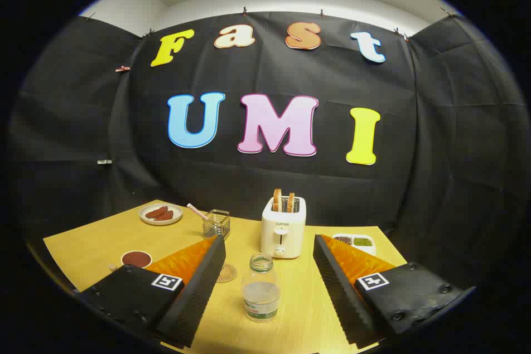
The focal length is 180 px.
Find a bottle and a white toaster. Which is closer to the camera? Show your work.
Bottle: at (260, 286), depth ≈ 20.1 cm
White toaster: at (283, 224), depth ≈ 44.3 cm
Comparison: 20.1 < 44.3
Answer: bottle
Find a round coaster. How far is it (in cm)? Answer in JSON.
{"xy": [228, 272], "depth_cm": 35.8}
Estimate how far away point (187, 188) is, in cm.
86.6
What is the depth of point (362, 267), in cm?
8.1
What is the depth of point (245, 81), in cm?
78.9
